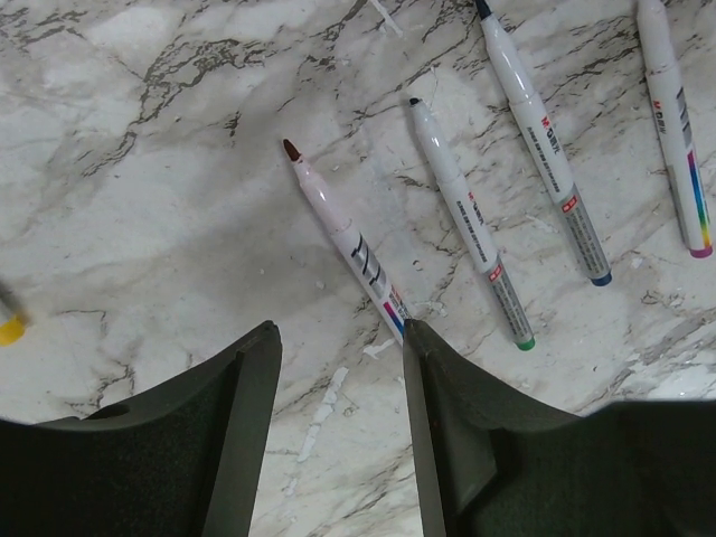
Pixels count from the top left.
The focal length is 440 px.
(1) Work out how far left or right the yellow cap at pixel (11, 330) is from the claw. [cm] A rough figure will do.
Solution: Probably 11 cm left.
